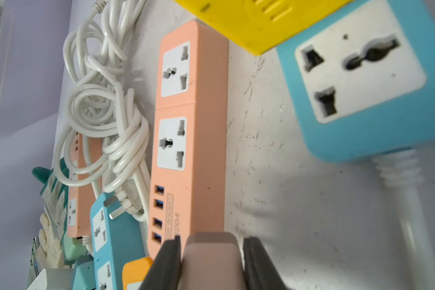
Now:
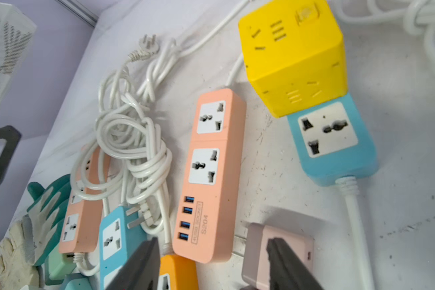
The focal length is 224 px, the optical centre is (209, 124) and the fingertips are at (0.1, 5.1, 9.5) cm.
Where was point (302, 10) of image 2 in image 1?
out of view
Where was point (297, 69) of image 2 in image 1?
out of view
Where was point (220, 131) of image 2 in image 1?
[186, 91]
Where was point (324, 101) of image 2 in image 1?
[346, 3]
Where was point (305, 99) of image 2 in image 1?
[300, 7]
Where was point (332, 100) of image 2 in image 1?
out of view
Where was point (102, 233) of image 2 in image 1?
[92, 221]
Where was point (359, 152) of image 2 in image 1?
[427, 103]
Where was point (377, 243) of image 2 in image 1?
out of view
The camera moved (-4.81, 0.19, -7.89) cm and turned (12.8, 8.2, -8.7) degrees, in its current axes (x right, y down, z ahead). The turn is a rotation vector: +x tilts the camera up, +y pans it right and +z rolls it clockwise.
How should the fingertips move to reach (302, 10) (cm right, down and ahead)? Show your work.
Same point in image 1: out of view, so can't triangulate
Estimated depth ≈ 14.6 cm
Right of the camera ≈ 6.1 cm
Down from the camera ≈ -6.9 cm
Offset = (right, down, depth) − fingertips = (6.1, -6.9, 14.6) − (0.1, 5.1, 9.5) = (6.0, -12.0, 5.1) cm
Between the fingers? no
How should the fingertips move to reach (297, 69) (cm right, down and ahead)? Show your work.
Same point in image 1: out of view, so can't triangulate
Estimated depth ≈ 14.2 cm
Right of the camera ≈ 5.6 cm
Down from the camera ≈ -3.3 cm
Offset = (right, down, depth) − fingertips = (5.6, -3.3, 14.2) − (0.1, 5.1, 9.5) = (5.5, -8.4, 4.7) cm
Between the fingers? no
